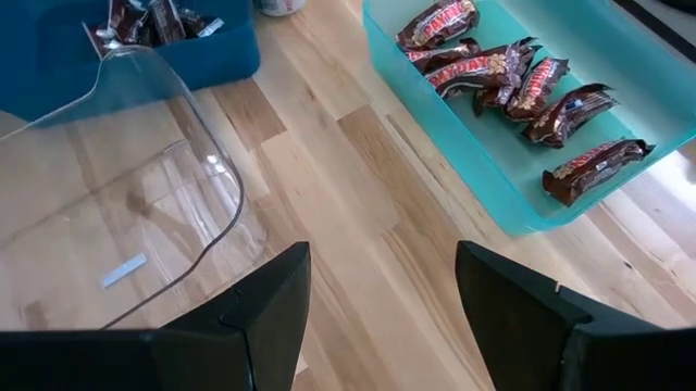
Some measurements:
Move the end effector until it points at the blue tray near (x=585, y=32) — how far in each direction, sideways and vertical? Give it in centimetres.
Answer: right: 20.8, up: 8.5
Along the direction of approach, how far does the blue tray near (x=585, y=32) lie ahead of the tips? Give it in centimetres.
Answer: 27.3
